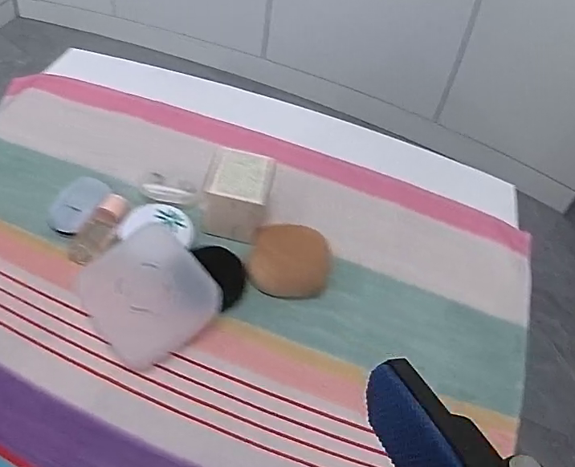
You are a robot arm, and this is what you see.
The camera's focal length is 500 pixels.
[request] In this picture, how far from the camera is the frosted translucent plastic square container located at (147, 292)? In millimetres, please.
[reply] Around 312 millimetres.
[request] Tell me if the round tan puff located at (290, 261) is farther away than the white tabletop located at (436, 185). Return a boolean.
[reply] False
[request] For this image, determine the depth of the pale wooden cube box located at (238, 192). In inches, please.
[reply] Around 14.0 inches.
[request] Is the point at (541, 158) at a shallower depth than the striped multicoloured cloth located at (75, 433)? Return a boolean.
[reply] False
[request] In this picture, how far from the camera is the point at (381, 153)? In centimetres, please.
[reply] Around 48.7 centimetres.
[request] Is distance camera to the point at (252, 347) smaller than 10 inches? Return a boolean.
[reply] False
